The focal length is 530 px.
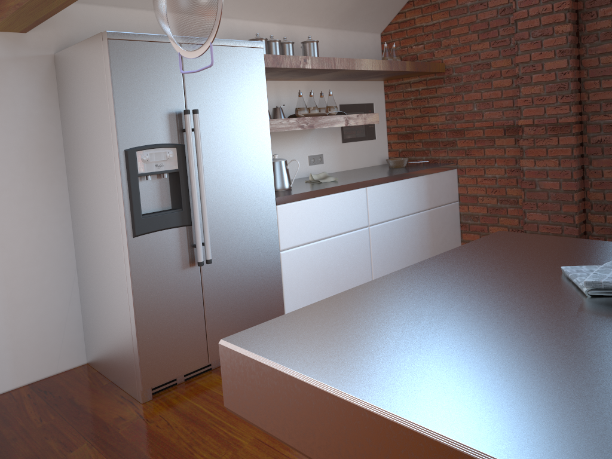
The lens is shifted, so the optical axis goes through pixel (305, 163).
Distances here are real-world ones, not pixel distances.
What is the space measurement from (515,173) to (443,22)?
4.52 ft

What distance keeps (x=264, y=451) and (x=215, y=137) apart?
1.49m

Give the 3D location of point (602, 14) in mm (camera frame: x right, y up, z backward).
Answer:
(1977, 995, -3504)

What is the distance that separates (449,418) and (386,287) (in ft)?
1.70

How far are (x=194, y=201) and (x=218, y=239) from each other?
287mm

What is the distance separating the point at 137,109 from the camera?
8.18 feet

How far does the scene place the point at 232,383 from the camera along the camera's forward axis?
0.91 m

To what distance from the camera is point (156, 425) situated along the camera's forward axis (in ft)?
7.63

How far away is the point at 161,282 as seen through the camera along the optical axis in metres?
2.58

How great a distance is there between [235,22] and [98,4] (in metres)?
0.98

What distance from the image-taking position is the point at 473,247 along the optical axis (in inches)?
56.5

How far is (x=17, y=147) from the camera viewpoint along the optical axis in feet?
9.17

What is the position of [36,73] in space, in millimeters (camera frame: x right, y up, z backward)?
(-1464, 490, -2860)

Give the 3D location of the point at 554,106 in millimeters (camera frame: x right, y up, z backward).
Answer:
(1737, 395, -3669)

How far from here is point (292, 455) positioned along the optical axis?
6.71 ft

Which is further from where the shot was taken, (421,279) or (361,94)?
(361,94)

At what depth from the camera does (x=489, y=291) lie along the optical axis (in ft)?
3.51

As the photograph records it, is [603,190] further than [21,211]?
Yes

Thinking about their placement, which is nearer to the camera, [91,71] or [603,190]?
[91,71]

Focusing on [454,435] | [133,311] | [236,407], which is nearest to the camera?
[454,435]

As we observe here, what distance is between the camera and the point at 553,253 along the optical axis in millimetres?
1322

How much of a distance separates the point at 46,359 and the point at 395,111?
3.35 metres

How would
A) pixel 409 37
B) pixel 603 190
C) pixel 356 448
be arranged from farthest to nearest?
pixel 409 37
pixel 603 190
pixel 356 448
